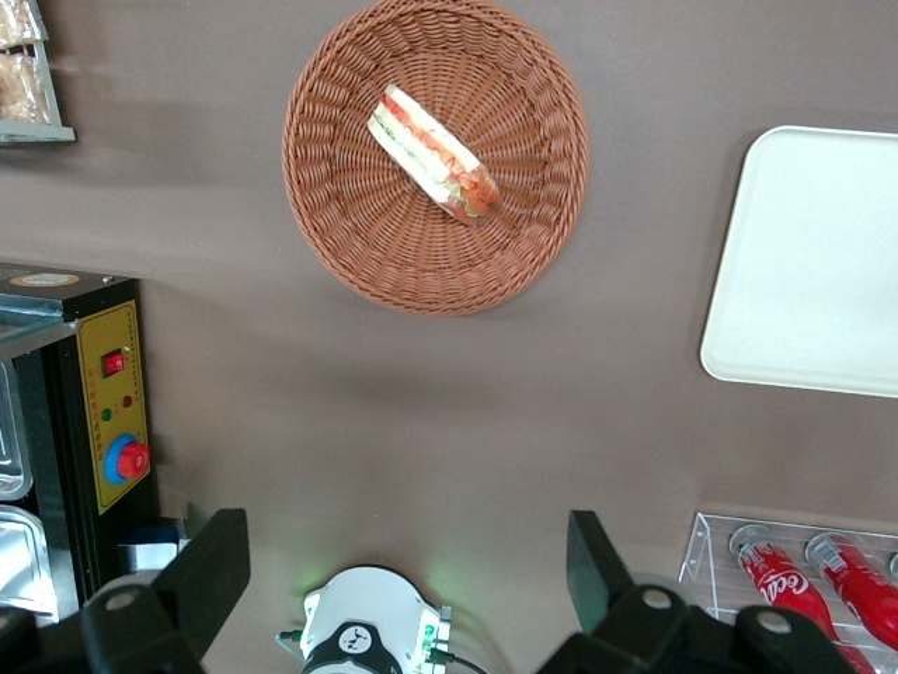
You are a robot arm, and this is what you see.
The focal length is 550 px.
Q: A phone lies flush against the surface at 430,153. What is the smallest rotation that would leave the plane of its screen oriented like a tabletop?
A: 40°
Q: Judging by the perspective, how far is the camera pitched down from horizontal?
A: 72°
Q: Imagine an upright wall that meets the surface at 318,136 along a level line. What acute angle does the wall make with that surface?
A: 34°
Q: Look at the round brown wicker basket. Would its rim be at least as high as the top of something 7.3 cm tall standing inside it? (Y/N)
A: N
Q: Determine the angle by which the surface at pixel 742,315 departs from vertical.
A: 89°
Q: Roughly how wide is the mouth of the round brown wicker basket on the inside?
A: 27.9 cm
